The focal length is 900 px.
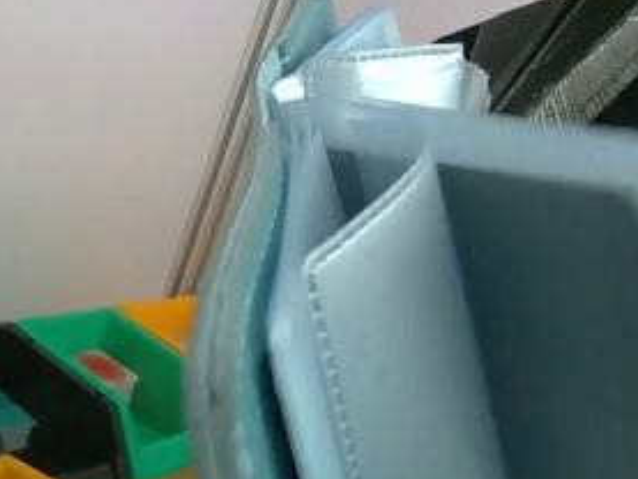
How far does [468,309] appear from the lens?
10.4 centimetres

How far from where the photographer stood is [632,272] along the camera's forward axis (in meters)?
0.088

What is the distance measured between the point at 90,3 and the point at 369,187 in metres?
0.737

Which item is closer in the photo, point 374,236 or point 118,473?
point 374,236

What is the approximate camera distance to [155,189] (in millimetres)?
959

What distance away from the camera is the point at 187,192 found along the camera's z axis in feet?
3.291

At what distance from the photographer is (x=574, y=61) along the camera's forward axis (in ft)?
0.487

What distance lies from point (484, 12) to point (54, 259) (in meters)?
0.480

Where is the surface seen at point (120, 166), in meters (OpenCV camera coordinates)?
(-0.198, -0.072, 0.902)

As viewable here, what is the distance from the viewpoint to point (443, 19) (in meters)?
0.881

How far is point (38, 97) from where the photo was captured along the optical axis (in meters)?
0.783

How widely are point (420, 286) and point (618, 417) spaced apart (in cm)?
2.5

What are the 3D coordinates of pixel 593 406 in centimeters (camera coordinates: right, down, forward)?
(3.0, 1.8, 9.7)

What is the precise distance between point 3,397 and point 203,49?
397 millimetres

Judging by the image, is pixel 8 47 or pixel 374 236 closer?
pixel 374 236

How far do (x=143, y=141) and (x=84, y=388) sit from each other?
0.961 ft

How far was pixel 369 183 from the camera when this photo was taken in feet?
0.345

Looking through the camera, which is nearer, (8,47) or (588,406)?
(588,406)

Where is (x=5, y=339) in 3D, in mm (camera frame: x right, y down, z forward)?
(-263, 84, 755)

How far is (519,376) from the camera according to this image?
0.338ft
